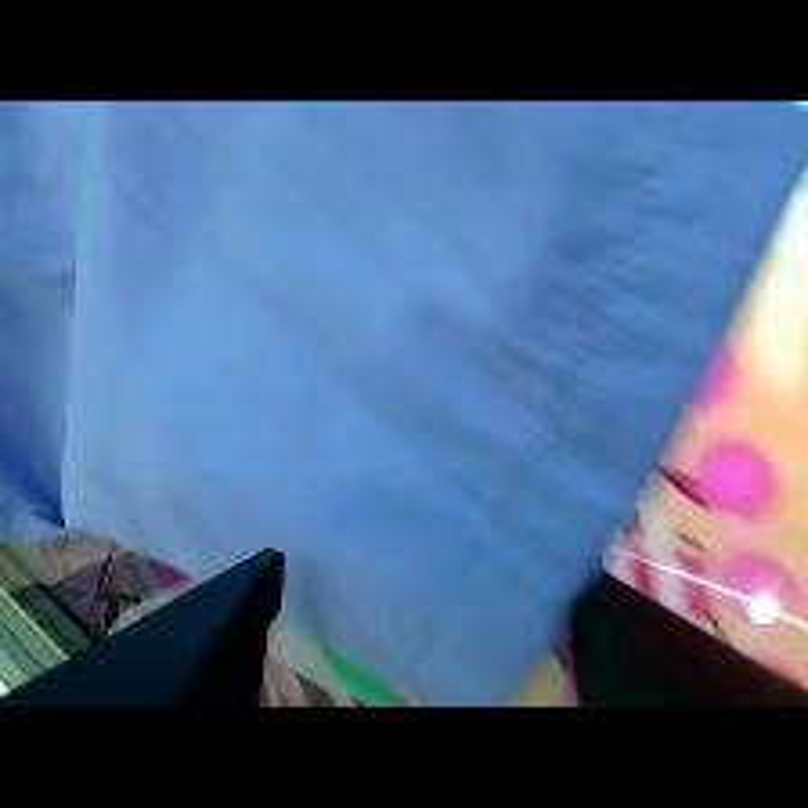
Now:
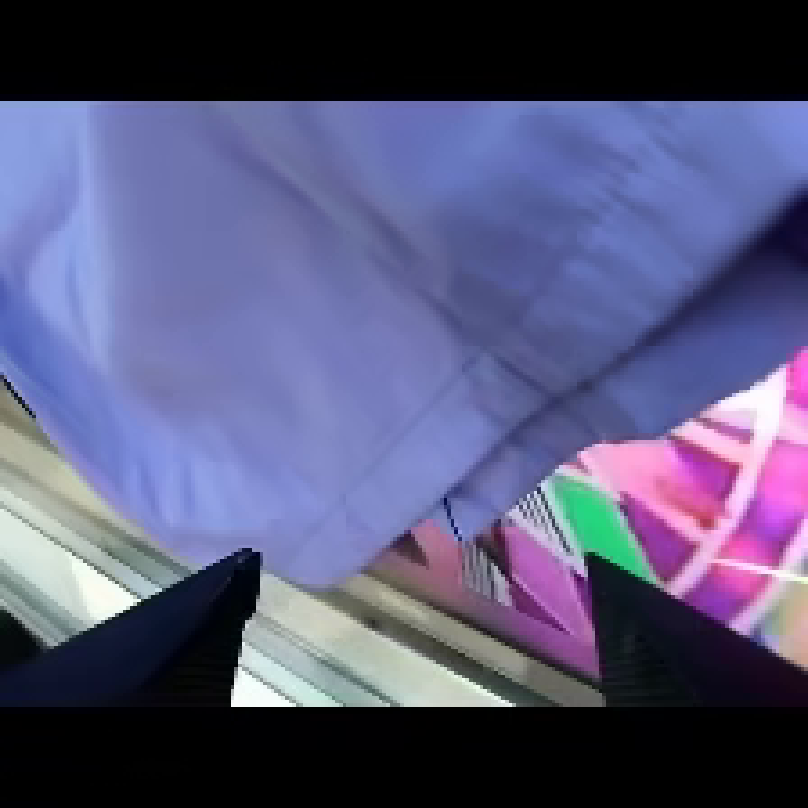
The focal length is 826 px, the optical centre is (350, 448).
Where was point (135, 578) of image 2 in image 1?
[13, 652]
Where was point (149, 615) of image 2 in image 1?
on the gripper
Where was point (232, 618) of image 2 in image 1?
on the gripper
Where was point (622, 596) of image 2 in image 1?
on the gripper
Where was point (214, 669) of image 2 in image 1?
on the gripper
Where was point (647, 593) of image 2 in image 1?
on the gripper
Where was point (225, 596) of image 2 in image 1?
on the gripper
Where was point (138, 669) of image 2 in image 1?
on the gripper
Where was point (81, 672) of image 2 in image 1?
on the gripper
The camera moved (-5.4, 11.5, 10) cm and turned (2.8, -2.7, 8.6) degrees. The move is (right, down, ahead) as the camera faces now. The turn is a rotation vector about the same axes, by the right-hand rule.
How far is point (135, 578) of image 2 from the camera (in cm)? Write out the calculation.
Match in image 1: (13, 652)
Lens distortion: small
Without the rotation = (13, 652) rotated by (-2.8, 2.7, -8.6) degrees = (90, 737)
Disparity in y = 737 - 578 = 159 px
Pixels from centre = 737 - 448 = 289 px
Depth = (focal length · move down - pixels from centre · move ahead) / disparity = (826 · 11.5 - 289 · 10) / 159 = (9499 - 2890) / 159 = 6609 / 159 = 41.6 cm
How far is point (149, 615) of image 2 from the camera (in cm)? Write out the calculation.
Match in image 1: it moves with the camera, so can't triangulate
Depth ≈ 13.1 cm
